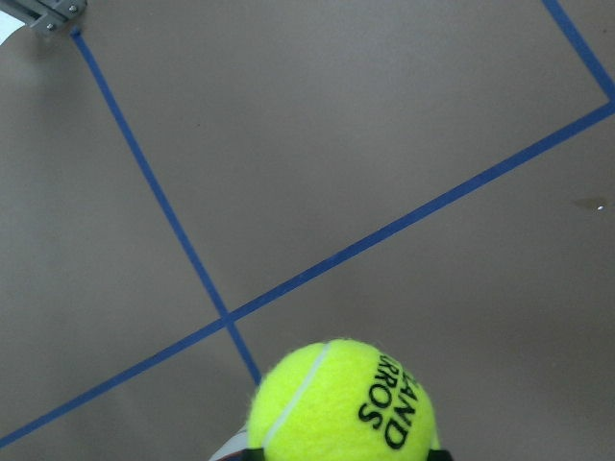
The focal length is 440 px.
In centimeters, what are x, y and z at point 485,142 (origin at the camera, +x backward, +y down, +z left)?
(-38.5, -7.5, -15.5)

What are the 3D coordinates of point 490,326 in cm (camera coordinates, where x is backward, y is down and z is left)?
(-38.5, 8.5, -15.9)

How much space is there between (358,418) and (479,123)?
320 millimetres

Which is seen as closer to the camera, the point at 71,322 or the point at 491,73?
the point at 491,73

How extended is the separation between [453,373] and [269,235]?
0.695ft

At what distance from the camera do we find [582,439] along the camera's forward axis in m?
0.367

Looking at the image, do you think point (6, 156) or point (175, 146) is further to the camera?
point (6, 156)

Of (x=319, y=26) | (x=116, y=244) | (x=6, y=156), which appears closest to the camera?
(x=319, y=26)

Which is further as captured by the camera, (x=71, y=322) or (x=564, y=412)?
(x=71, y=322)

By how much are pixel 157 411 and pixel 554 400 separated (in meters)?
0.390

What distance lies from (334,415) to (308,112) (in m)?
0.335

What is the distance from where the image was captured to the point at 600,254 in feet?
1.190

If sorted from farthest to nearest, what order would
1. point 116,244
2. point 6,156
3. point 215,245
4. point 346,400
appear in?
point 6,156, point 116,244, point 215,245, point 346,400

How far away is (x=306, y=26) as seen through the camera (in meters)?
0.427

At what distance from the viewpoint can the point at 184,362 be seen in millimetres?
469

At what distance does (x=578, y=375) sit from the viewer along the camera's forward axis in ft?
1.205

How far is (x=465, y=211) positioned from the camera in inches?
15.37

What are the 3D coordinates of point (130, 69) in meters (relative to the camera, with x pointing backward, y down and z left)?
(-0.481, -0.173, 0.193)

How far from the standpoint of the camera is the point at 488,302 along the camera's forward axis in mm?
386

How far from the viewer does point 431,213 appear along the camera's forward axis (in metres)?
0.398

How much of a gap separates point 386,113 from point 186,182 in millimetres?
215

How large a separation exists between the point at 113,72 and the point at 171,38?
7.8cm

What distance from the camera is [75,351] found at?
19.99 inches
